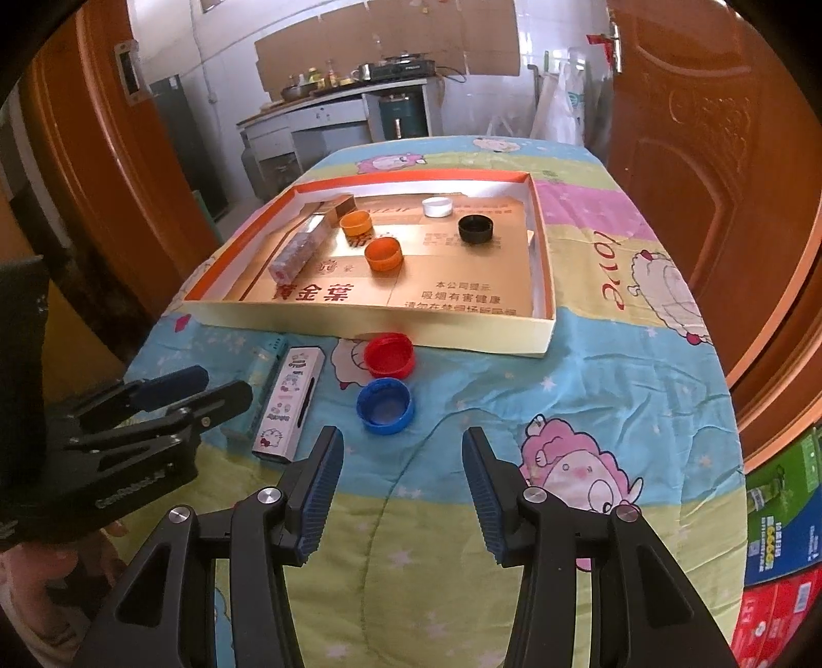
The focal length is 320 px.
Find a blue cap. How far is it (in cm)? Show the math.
Pixel: (386, 406)
Opposite edges: (370, 382), (402, 431)
Size in pixels = sqrt((402 - 370)**2 + (431 - 382)**2) = 59 px
Physical size ~ 3.3 cm
Depth = focal length * physical size / size in pixels = 320 * 3.3 / 59 = 17.9 cm
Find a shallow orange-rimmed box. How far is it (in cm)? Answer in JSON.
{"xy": [360, 321], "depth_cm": 19.7}
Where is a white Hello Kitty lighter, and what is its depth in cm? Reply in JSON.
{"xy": [291, 406], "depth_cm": 17.7}
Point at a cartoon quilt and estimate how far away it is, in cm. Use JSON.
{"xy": [591, 391], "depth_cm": 16.2}
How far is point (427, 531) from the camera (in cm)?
13.2
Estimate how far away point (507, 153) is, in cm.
43.2
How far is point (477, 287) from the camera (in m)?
0.226
